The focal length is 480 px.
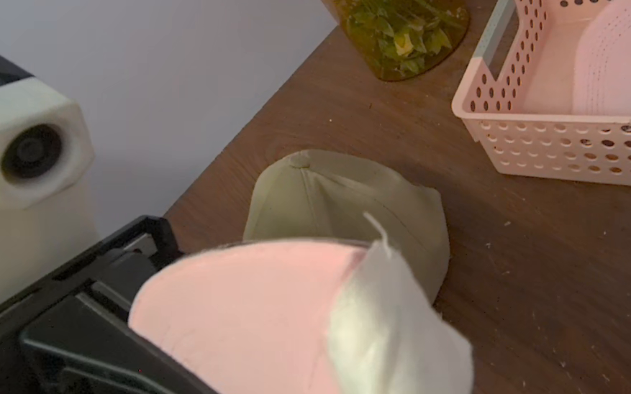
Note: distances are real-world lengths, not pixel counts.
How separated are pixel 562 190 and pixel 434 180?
0.122 meters

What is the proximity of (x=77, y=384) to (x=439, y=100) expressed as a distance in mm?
433

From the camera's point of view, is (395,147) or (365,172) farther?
(395,147)

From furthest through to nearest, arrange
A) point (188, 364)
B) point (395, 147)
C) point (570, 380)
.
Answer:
point (395, 147) > point (570, 380) > point (188, 364)

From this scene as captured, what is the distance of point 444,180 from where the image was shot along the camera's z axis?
45.6 cm

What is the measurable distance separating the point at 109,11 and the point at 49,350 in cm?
54.5

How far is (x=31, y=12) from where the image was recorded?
592 millimetres

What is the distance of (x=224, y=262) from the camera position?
0.151 meters

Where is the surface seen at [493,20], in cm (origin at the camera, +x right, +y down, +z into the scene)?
(16.1, -14.8, 40.7)

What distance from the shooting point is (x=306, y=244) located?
12.6 cm

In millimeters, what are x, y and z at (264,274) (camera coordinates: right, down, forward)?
(-13, 20, 139)

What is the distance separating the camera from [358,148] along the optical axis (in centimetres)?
56.1

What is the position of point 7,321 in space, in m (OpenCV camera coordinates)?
(-0.105, 0.039, 0.187)

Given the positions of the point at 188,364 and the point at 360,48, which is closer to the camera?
the point at 188,364

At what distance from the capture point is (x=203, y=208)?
0.687 metres

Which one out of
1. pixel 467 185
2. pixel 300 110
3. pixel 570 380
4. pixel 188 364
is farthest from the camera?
pixel 300 110

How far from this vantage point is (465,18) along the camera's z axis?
0.556 meters

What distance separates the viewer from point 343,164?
0.388m

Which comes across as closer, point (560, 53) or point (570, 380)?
point (570, 380)

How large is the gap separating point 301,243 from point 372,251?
1.40 inches

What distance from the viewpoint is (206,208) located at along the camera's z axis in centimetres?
68.1

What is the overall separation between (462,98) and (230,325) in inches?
11.13

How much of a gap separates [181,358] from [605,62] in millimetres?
395
